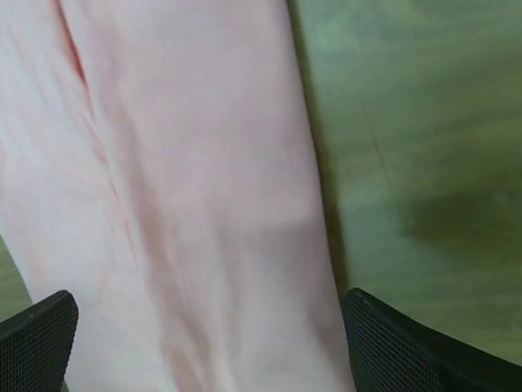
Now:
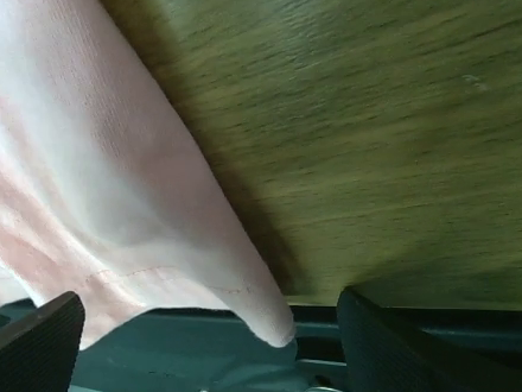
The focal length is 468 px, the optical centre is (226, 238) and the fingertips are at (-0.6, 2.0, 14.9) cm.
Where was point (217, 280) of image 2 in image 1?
out of view
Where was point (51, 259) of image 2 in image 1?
[202, 388]
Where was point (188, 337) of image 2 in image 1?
out of view
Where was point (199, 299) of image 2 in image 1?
out of view
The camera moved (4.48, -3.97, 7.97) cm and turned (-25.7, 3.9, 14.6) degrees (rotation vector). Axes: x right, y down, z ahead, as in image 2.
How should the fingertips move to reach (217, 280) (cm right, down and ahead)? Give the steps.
Same point in image 1: out of view, so can't triangulate
Depth by eye ~ 13.3 cm
Right of the camera = (x - centre x) * depth / focal length = (217 - 226) * 13.3 / 468 = -0.3 cm
Down from the camera = (y - centre y) * depth / focal length = (280 - 238) * 13.3 / 468 = 1.2 cm
Offset = (right, down, depth) - fingertips = (-0.3, 1.2, 13.3) - (-0.6, 2.0, 14.9) = (0.3, -0.8, -1.6) cm
Would the fingertips close on that exact spot? maybe
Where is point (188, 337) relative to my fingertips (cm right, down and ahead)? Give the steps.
Same point in image 1: out of view, so can't triangulate
Depth by eye ~ 22.2 cm
Right of the camera = (x - centre x) * depth / focal length = (188 - 226) * 22.2 / 468 = -1.8 cm
Down from the camera = (y - centre y) * depth / focal length = (337 - 238) * 22.2 / 468 = 4.7 cm
Offset = (right, down, depth) - fingertips = (-1.8, 4.7, 22.2) - (-0.6, 2.0, 14.9) = (-1.2, 2.7, 7.3) cm
Would the fingertips close on that exact spot? no
